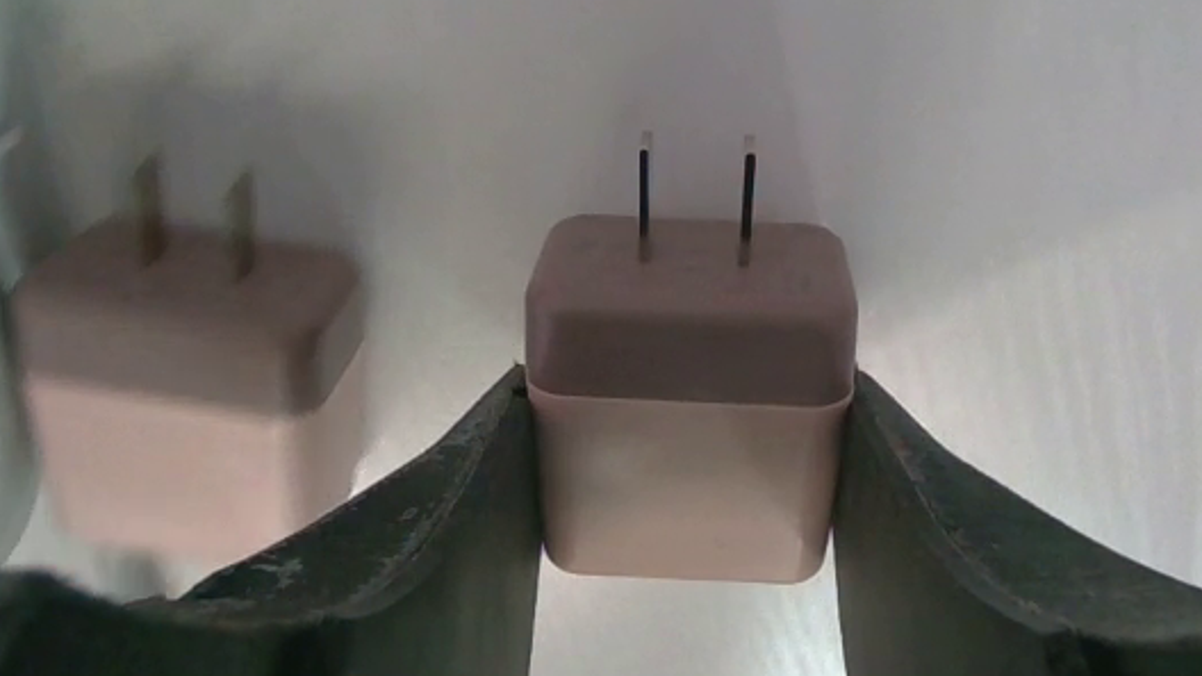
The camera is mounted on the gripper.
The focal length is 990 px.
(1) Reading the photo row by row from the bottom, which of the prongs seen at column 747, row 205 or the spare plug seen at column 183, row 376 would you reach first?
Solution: the spare plug
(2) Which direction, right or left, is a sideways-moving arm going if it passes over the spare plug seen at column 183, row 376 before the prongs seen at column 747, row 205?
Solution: right
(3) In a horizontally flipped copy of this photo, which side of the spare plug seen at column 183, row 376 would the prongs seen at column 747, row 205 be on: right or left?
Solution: left
